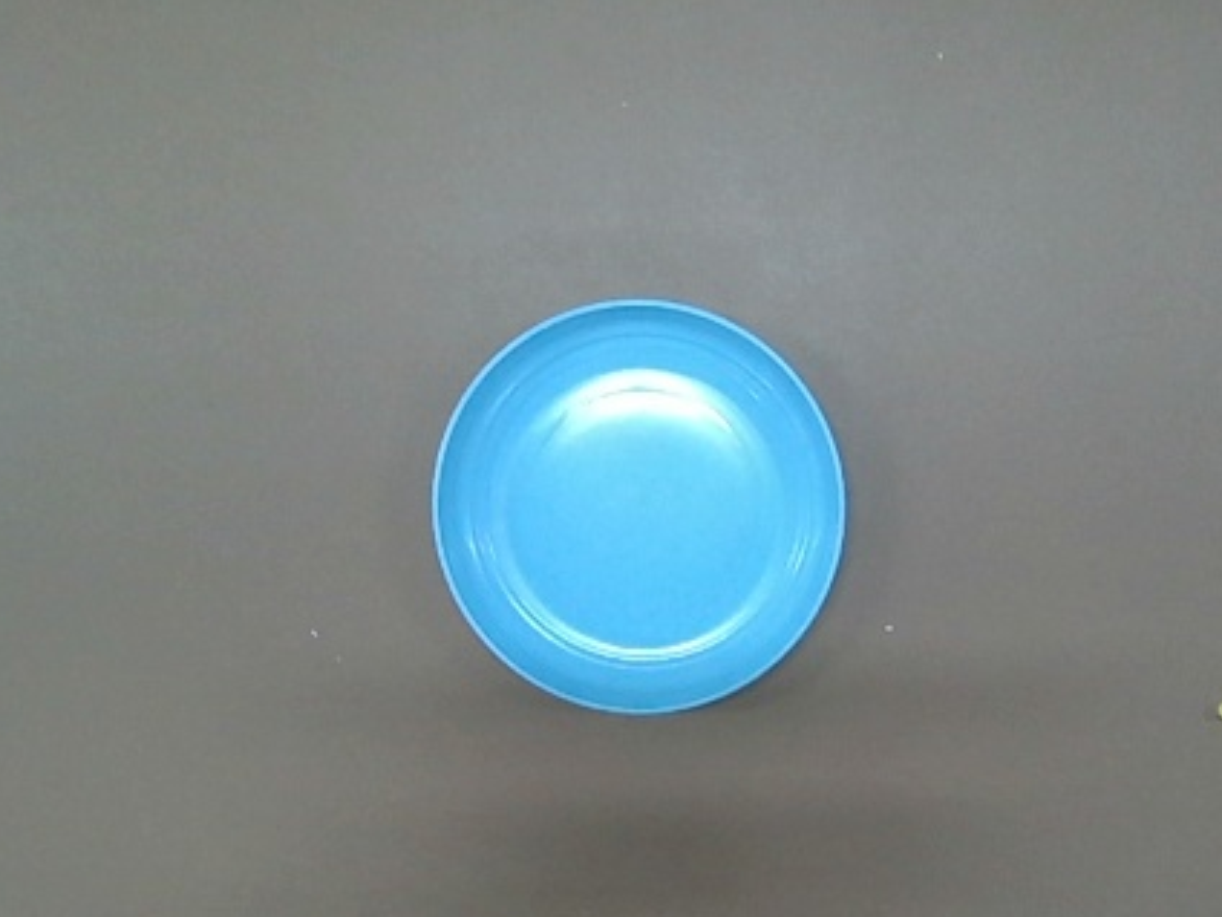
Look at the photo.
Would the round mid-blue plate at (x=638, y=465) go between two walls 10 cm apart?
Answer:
no
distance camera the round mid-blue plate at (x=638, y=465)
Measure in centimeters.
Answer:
approximately 55.0 cm
